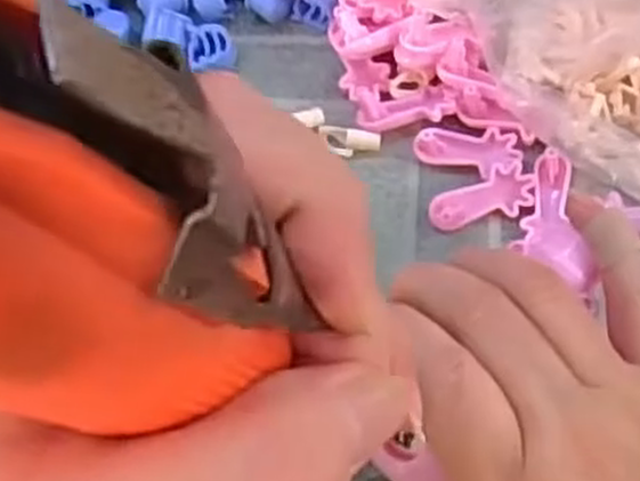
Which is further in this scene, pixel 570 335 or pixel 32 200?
pixel 570 335

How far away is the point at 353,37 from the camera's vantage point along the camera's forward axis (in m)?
0.338

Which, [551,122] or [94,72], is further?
[551,122]

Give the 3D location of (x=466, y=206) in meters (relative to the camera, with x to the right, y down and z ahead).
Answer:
(0.054, -0.013, 0.331)

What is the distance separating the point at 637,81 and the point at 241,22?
163 mm

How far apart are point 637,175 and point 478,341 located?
0.116m

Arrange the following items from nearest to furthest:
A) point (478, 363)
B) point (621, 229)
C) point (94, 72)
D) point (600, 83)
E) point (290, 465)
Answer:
point (94, 72) < point (290, 465) < point (478, 363) < point (621, 229) < point (600, 83)

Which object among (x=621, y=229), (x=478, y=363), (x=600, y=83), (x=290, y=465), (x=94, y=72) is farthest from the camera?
(x=600, y=83)

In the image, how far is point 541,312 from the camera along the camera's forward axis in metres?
0.250

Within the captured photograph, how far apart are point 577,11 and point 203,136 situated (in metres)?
0.280

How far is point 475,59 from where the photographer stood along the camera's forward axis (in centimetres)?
34.0

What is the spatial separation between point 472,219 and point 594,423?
0.364 ft

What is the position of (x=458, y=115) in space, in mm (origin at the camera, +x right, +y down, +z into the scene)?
(53, -48, 343)

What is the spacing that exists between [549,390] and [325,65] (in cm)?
18.0

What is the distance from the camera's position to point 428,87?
1.148 feet

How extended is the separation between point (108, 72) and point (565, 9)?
28.9 cm

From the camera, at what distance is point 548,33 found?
33.6cm

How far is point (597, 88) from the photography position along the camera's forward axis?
323 millimetres

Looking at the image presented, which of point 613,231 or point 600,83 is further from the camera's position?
point 600,83

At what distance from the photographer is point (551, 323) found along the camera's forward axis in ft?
0.816

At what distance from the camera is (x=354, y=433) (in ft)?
0.465

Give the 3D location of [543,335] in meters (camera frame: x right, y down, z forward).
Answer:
(0.062, 0.027, 0.247)

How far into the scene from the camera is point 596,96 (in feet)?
1.054
